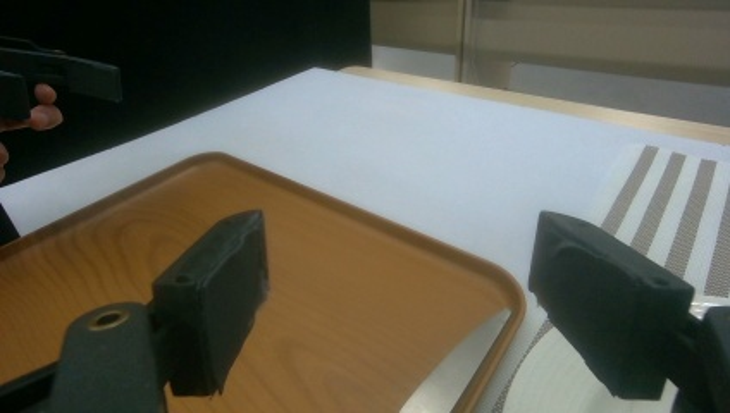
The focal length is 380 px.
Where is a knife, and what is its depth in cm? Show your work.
Location: (457, 365)
Endpoints: (448, 355), (472, 376)
Span in pixels = sqrt((472 - 448)^2 + (376 - 355)^2) = 32 px
Actual span ≈ 1.7 cm
Distance from the camera = focal length * actual span / span in pixels = 380 * 1.7 / 32 = 20.2 cm
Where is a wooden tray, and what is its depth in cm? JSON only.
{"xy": [381, 296], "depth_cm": 25.5}
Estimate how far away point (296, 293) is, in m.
0.265
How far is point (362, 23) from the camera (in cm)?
128.9
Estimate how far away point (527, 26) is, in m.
1.472
